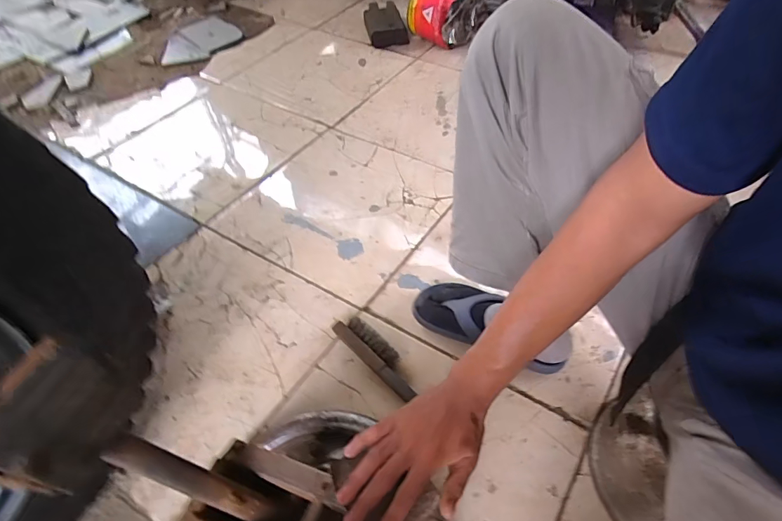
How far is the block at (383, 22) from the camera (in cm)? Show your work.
Edge pixels: (388, 1), (387, 49)
Real size ≈ 14.9 cm
Size in pixels = √((388 − 387)² + (49 − 1)²) = 48 px
Focal length ≈ 430 px
Distance from the camera = focal length × real size ÷ size in pixels = 430 × 14.9 ÷ 48 = 133.5 cm
